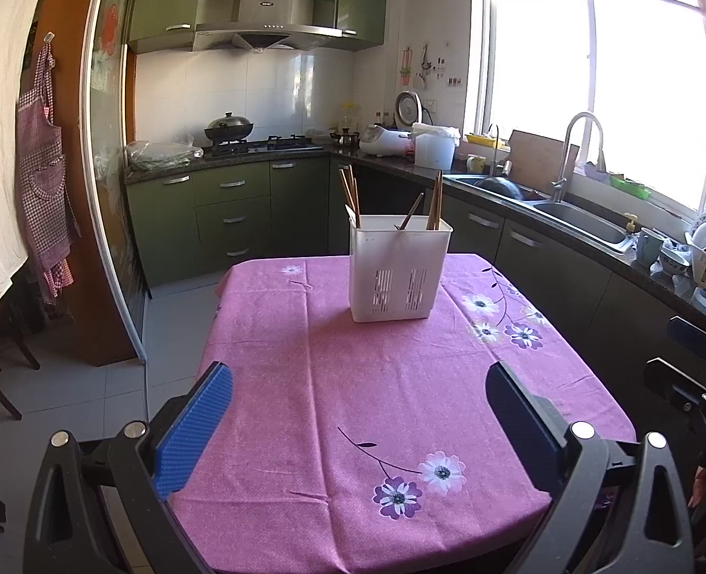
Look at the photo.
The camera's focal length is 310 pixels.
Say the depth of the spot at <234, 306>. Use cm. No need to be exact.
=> About 50 cm
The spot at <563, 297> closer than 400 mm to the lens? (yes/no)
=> No
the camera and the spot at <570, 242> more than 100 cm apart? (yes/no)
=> No
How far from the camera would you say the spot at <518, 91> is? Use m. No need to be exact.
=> About 1.27 m
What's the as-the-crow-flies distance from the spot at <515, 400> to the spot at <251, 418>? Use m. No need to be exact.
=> About 0.31 m
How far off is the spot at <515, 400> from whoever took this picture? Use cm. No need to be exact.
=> About 8 cm
